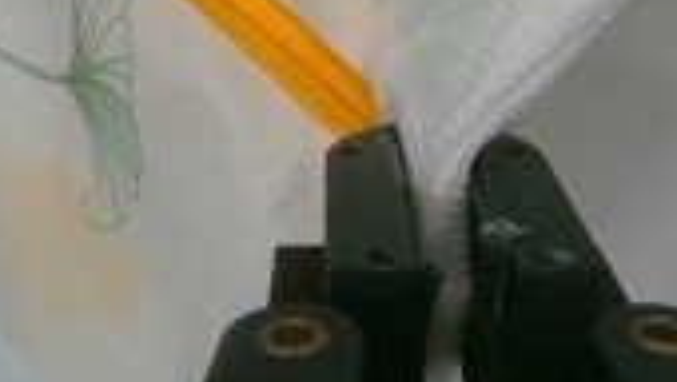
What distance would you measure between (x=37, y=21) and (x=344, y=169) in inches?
4.72

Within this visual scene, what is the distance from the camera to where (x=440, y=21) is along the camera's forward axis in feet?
0.365

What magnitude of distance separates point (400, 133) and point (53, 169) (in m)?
0.102

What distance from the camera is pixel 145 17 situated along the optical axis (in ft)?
0.556

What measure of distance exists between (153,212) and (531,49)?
95mm

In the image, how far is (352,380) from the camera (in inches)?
2.63

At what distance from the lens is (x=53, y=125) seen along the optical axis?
0.187m

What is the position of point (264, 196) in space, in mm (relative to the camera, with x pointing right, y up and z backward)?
(-12, -1, -142)

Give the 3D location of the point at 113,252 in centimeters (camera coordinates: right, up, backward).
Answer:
(-4.5, -1.2, -17.7)

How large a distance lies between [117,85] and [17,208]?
3.9 centimetres

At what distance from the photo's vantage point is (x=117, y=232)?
0.177 meters

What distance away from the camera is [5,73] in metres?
0.195

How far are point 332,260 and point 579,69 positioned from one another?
101 millimetres

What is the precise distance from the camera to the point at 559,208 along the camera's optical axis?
0.085m

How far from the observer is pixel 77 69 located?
7.18 inches

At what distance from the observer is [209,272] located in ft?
0.522

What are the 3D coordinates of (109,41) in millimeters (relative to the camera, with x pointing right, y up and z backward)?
(-46, 30, -176)

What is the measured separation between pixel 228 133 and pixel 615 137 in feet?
0.230
